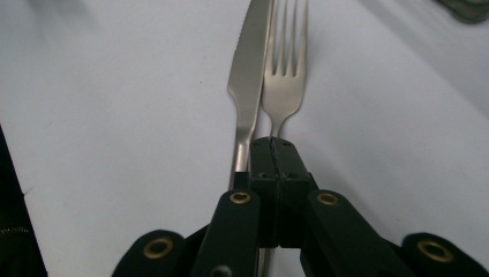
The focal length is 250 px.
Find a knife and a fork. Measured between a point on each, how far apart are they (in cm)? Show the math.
Knife: pixel (248, 87), depth ≈ 14.6 cm
Fork: pixel (284, 87), depth ≈ 14.3 cm
Difference in the image plane ≈ 2.0 cm
Depth difference = 14.6 - 14.3 = 0.3 cm
Distance = sqrt(difference in the image plane^2 + depth difference^2) = sqrt(2.0^2 + 0.3^2) = 2.0 cm
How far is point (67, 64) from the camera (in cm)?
17.9
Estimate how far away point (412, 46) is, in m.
0.14
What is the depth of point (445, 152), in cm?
12.1
